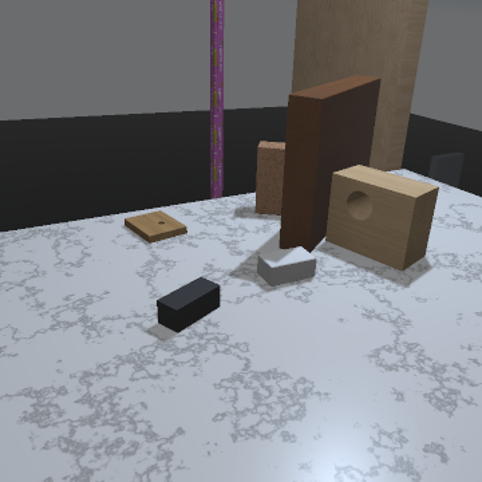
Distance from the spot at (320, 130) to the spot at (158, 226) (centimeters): 22
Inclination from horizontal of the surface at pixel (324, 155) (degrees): 90
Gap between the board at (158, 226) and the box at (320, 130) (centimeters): 11
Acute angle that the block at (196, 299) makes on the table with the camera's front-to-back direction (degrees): 39
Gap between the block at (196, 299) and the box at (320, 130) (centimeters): 13
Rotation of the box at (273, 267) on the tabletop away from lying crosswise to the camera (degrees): 25
